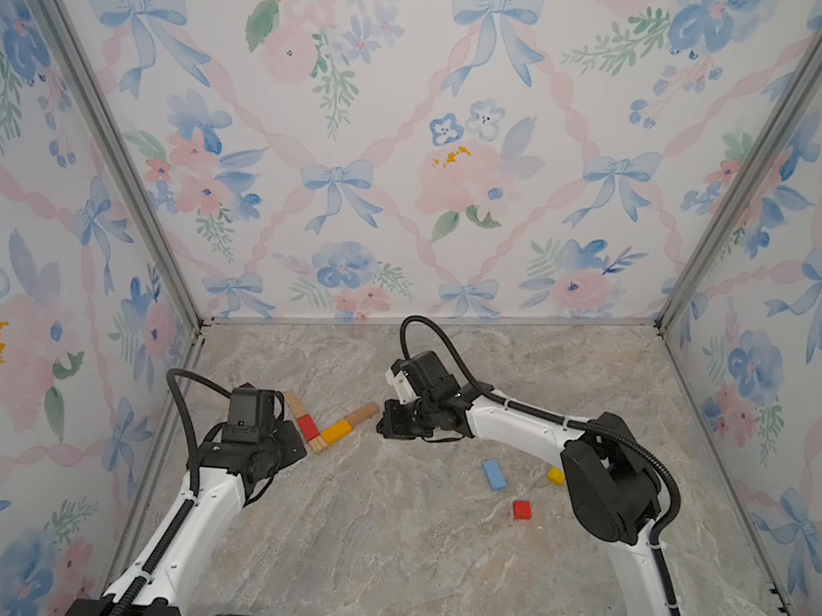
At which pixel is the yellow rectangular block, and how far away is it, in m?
(337, 431), 1.027 m
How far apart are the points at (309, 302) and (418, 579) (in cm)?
70.4
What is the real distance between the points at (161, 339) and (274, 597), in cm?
64.0
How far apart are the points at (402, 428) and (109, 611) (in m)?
0.53
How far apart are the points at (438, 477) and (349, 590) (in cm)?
26.7
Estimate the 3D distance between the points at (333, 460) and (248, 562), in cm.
24.0
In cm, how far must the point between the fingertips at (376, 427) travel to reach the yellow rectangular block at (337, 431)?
10.9
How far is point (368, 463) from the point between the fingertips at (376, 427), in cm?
8.2
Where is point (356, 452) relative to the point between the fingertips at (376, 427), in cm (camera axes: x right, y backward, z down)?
-4.3, -4.4, 5.5
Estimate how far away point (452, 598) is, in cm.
83.0
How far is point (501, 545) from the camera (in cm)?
88.6
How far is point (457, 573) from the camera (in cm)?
85.6
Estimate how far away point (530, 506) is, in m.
0.92
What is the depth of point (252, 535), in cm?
89.5
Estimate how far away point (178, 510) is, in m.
0.51
